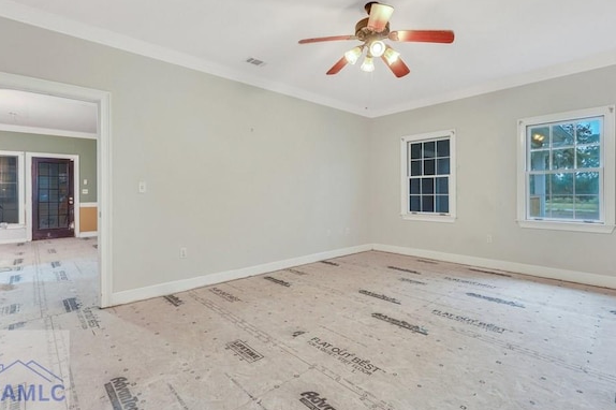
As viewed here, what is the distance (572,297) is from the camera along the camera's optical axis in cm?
347

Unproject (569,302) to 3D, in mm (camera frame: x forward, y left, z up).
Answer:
(3340, -2862, -1060)

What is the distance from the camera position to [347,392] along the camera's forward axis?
1901 mm

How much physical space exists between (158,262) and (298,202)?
7.44ft

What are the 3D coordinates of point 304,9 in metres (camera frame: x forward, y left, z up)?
(2.78, 0.03, 1.78)

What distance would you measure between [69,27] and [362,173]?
4.80 metres

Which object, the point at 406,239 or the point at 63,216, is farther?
the point at 63,216

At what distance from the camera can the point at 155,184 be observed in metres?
3.60

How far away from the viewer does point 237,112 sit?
4269mm

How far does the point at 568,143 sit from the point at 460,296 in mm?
2698

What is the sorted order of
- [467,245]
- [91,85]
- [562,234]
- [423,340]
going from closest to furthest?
[423,340] → [91,85] → [562,234] → [467,245]

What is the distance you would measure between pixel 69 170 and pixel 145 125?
6827 millimetres

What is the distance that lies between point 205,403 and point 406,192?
4.98m

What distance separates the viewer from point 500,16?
2.87 m

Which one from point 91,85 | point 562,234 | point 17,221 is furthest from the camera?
point 17,221

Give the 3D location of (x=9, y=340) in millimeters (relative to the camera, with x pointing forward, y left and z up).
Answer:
(2605, 2424, -1100)

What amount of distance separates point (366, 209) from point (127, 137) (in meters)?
4.39

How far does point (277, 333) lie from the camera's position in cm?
269

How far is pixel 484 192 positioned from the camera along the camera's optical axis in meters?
4.88

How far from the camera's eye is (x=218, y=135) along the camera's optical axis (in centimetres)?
409

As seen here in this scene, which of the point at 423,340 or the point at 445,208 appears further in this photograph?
the point at 445,208

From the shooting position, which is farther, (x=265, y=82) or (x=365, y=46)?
(x=265, y=82)

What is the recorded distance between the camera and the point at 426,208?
18.6 feet
